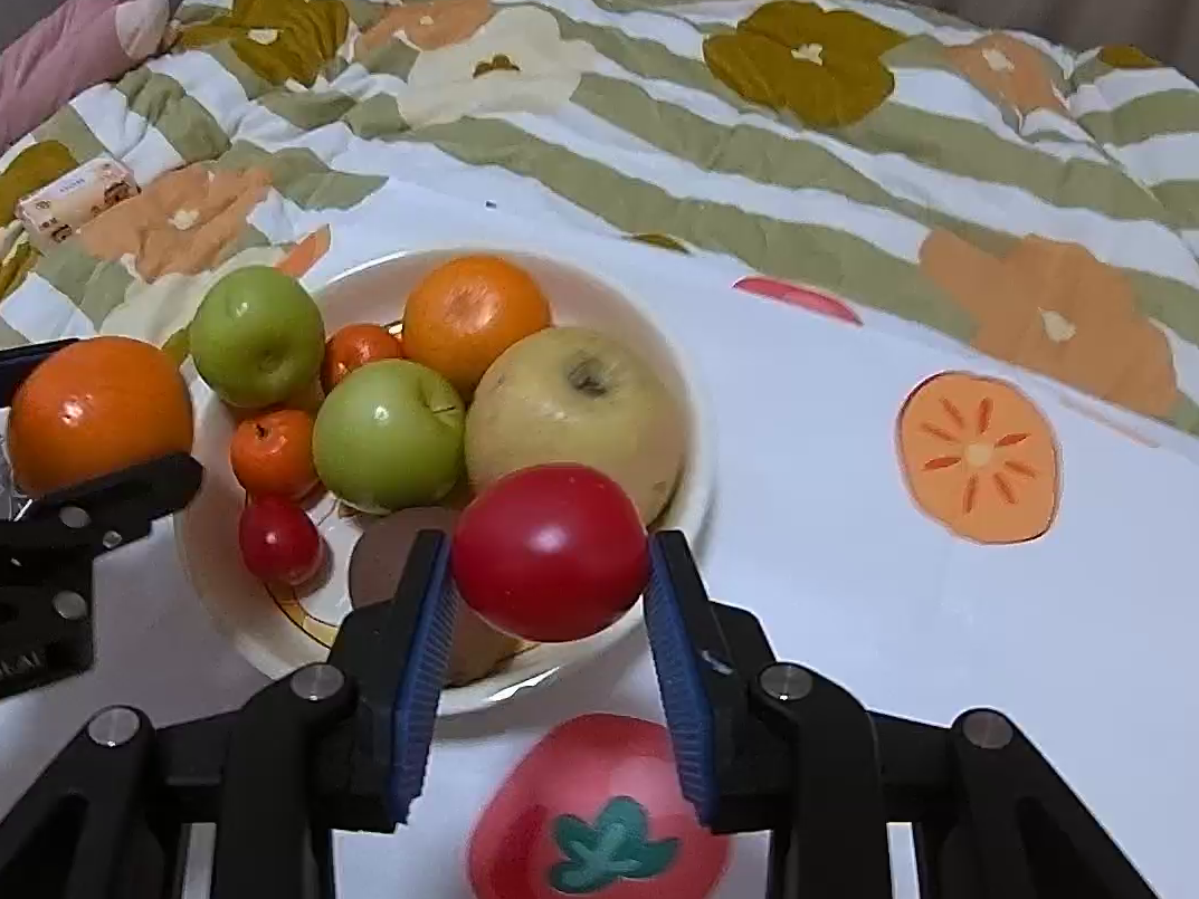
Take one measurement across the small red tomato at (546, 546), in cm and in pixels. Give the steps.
Physical span ≈ 3.0 cm
Edges: (521, 470), (577, 638)
Span in pixels = sqrt((577 - 521)^2 + (638 - 470)^2) = 177 px
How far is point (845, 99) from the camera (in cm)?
68.7
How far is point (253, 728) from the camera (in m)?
0.063
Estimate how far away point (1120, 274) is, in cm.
49.4
